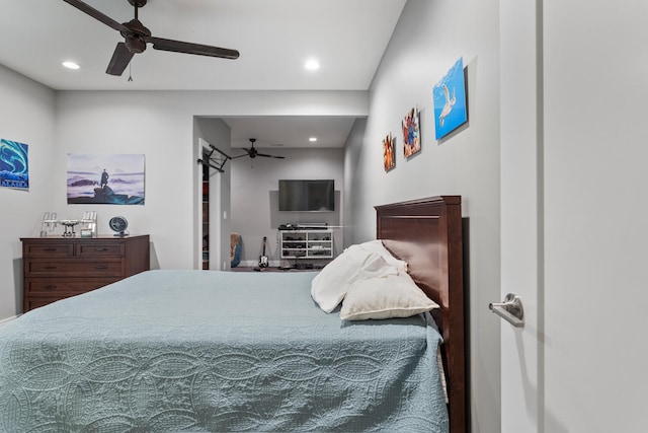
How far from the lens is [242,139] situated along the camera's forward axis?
6418 mm

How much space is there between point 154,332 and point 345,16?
8.08 feet

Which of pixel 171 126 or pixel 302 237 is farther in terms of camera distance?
pixel 302 237

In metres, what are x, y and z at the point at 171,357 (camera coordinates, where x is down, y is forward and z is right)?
(0.55, 1.26, -0.60)

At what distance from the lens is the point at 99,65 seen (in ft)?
10.8

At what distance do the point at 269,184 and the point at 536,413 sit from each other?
6.96m

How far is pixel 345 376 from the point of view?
1.23 metres

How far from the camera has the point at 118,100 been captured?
397 cm

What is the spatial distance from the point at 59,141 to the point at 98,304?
3.42 m

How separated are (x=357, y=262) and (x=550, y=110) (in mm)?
1273

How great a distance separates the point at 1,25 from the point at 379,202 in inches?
136

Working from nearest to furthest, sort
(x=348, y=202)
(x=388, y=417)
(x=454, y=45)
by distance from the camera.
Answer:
1. (x=388, y=417)
2. (x=454, y=45)
3. (x=348, y=202)

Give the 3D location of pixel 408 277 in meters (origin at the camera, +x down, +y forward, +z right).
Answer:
(0.30, 1.59, 0.42)

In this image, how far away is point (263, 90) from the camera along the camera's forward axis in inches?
157

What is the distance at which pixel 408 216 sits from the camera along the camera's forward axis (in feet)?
6.02

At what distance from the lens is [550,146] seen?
57 cm

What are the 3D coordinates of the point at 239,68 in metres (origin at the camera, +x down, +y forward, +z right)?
(-1.56, 3.37, -0.89)

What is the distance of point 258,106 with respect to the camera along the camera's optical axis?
4.01 m

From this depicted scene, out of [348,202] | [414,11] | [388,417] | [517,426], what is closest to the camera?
[517,426]

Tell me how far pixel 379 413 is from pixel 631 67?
1227 millimetres

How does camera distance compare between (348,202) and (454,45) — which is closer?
(454,45)

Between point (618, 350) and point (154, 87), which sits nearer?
point (618, 350)

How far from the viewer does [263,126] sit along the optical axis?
542 centimetres
